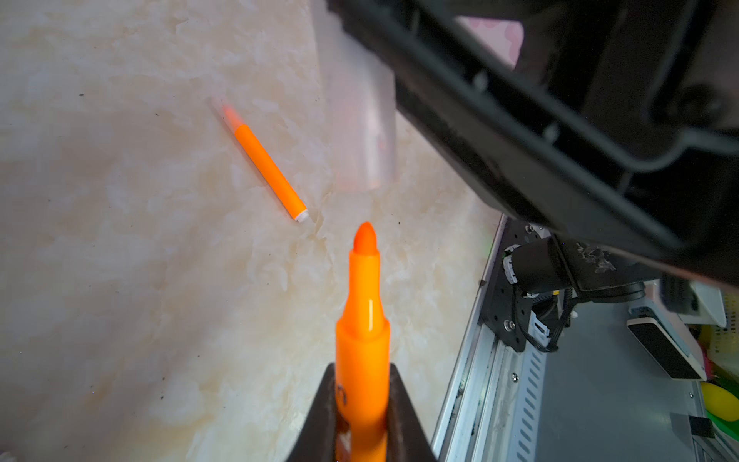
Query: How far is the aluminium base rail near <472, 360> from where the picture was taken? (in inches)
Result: Around 12 inches
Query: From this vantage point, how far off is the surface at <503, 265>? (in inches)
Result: Around 14 inches
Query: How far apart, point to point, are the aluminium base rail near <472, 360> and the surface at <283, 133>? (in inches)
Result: Around 12 inches
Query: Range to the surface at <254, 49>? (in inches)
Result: Around 11 inches
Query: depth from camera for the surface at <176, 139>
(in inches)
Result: Around 9 inches
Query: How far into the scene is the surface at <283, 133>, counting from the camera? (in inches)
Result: Around 11 inches
